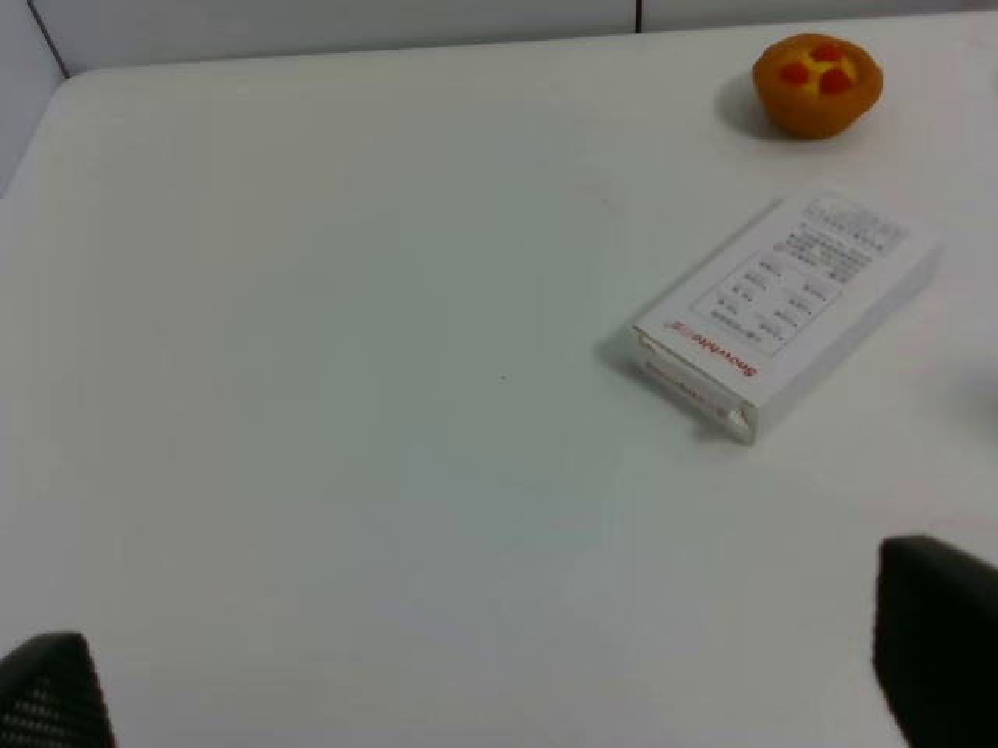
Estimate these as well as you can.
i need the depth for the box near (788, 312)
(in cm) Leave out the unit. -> 45.7
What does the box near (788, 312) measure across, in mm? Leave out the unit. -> 82
